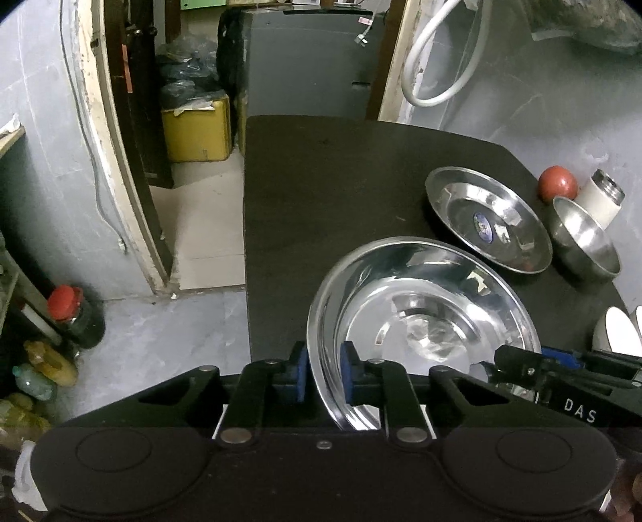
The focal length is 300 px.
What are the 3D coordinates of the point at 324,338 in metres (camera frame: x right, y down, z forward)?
(0.000, 0.033, 0.158)

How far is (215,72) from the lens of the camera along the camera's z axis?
1135mm

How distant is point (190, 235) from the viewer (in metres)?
1.190

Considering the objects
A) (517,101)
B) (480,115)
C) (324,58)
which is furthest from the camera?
(324,58)

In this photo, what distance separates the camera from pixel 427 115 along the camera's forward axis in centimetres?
64.6

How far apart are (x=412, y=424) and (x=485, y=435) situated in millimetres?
18

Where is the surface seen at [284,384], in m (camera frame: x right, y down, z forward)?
(-0.014, 0.037, 0.096)

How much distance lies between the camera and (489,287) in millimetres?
190

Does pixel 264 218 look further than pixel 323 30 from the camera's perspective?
No

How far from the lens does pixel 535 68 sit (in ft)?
1.112

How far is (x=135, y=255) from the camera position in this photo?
819 millimetres

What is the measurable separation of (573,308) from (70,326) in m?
1.190

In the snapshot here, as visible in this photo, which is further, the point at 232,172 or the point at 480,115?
the point at 232,172

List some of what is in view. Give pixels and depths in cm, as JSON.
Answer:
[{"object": "large plate", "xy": [421, 321], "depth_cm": 19.4}, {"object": "tabletop", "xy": [341, 169], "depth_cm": 31.2}]

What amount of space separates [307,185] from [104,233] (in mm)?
762

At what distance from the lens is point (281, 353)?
17.8 cm

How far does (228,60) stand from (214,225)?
79.8cm

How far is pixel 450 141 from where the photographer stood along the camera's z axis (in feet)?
1.378
